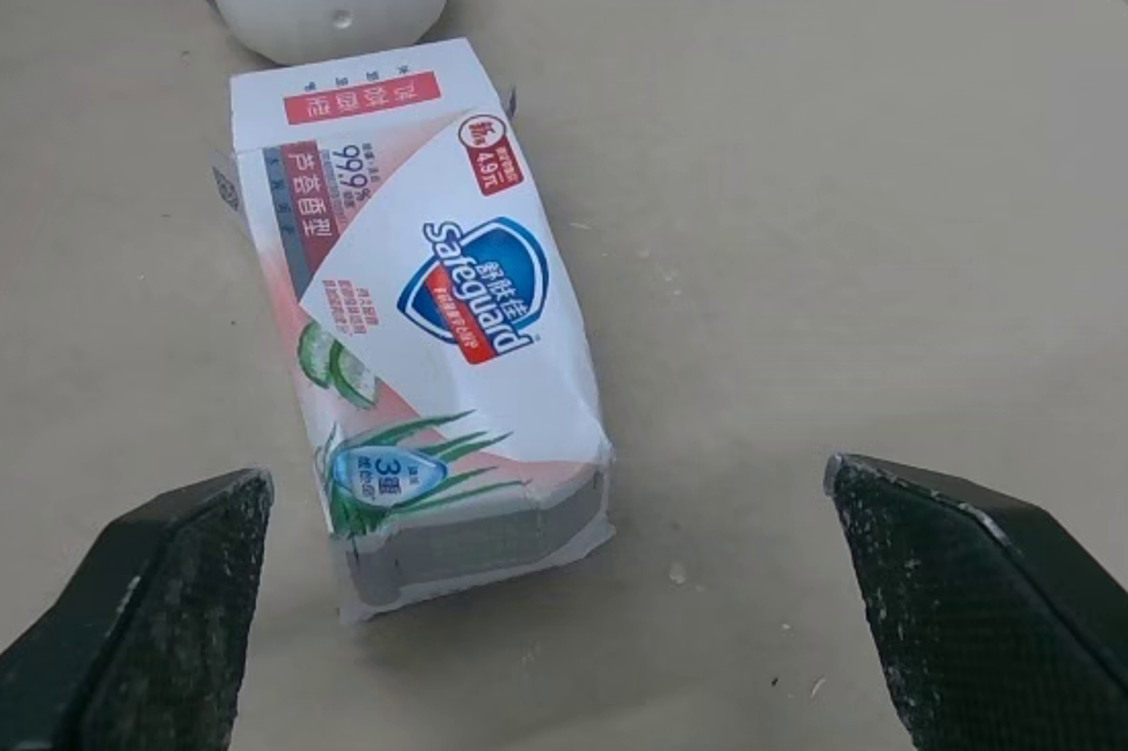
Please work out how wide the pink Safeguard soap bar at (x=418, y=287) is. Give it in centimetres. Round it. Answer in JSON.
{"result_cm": 5}
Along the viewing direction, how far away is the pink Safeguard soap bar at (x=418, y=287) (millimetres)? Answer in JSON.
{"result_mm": 148}
